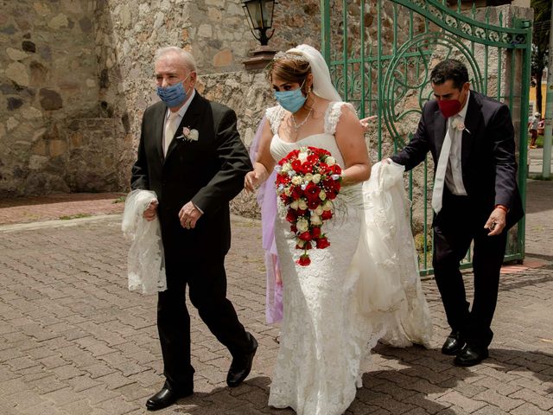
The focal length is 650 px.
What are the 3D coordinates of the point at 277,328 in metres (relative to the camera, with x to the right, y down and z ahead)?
(0.01, 0.96, 5.16)

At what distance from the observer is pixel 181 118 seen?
3791 millimetres

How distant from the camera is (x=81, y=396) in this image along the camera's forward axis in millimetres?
3986

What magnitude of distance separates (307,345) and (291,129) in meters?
1.24

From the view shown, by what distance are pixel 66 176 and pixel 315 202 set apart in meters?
10.5

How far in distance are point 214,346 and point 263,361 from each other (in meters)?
0.50

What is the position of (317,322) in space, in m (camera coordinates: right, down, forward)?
(0.22, 0.62, 3.50)

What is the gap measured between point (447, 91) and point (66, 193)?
10.2 meters

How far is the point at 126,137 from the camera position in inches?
498

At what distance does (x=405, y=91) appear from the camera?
628cm

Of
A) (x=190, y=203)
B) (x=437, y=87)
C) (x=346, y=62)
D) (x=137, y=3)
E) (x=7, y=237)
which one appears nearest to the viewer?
(x=190, y=203)

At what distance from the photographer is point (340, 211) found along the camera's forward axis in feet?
12.0

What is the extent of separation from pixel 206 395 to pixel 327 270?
1132 mm

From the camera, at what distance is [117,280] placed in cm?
682

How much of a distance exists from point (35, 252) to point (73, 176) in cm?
503

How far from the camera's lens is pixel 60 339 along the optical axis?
5.04 m

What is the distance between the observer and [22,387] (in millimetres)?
4133

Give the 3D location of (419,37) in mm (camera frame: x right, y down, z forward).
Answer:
(1348, -1601, 6172)

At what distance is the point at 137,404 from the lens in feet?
12.6

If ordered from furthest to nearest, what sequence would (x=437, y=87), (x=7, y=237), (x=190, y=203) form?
(x=7, y=237)
(x=437, y=87)
(x=190, y=203)

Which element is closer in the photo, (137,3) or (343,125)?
(343,125)

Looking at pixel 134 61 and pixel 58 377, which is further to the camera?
pixel 134 61

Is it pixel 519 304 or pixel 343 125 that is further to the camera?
pixel 519 304
